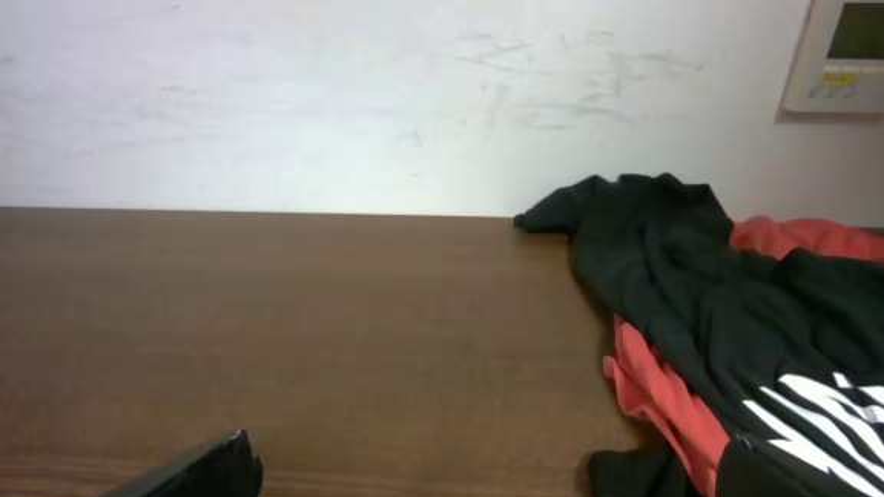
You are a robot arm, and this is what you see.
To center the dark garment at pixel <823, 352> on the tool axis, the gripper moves 233 millimeters right and 120 millimeters down.
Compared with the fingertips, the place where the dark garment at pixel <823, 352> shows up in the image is higher.
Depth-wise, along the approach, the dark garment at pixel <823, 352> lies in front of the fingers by 220 millimeters.
